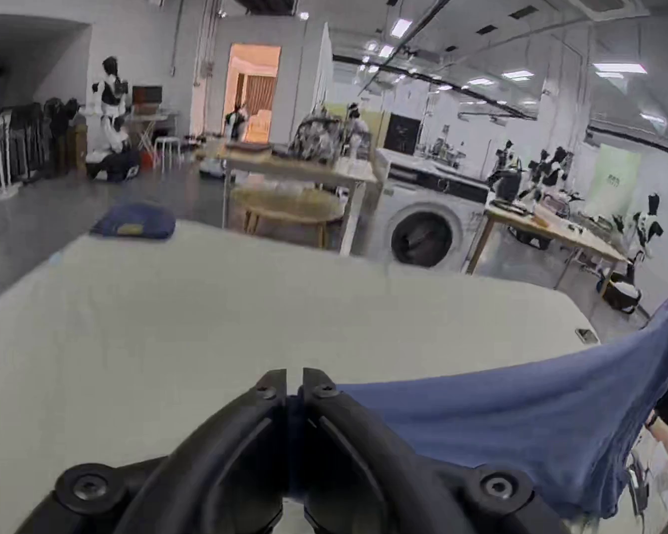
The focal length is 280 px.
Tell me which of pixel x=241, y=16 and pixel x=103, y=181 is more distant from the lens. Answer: pixel x=241, y=16
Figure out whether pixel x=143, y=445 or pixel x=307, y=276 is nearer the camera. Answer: pixel x=143, y=445
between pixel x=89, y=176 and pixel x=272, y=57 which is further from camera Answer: pixel x=272, y=57
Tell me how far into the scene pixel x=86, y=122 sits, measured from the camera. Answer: 2.82 m
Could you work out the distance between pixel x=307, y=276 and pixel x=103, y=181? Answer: 3.47 m
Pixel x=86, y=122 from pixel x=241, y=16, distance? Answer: 4.01 m
